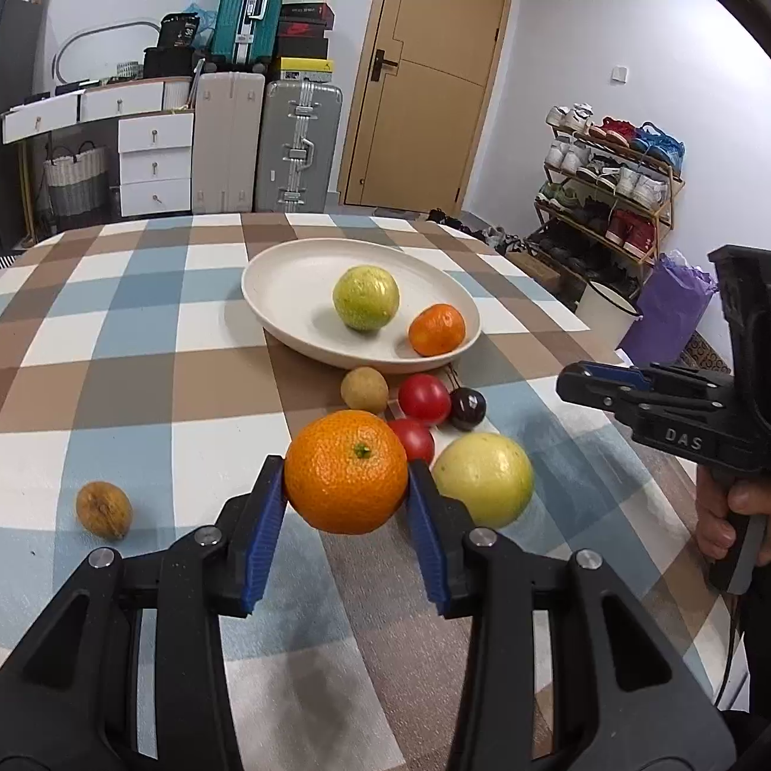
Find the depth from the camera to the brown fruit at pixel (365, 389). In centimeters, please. 24 centimeters.
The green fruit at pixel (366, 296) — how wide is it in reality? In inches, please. 2 inches.
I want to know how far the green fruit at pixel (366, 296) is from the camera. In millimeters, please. 292 millimeters.
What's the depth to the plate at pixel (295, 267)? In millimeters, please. 385 millimeters.
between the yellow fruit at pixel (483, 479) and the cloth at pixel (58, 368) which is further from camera The cloth.
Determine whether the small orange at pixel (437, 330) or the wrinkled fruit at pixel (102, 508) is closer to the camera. The wrinkled fruit.
